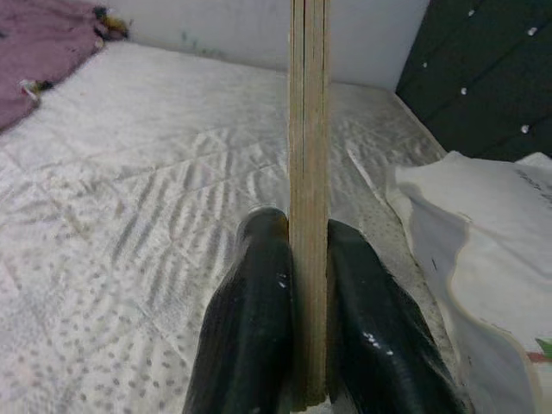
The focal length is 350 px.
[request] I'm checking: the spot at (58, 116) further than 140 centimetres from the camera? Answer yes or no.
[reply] No.
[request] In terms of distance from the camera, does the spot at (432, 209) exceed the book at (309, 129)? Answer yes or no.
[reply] Yes.
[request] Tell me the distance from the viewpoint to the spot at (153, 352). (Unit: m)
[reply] 0.412
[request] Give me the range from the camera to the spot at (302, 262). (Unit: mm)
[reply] 71
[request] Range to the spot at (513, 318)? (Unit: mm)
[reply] 425
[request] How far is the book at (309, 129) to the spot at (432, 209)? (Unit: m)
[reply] 0.586
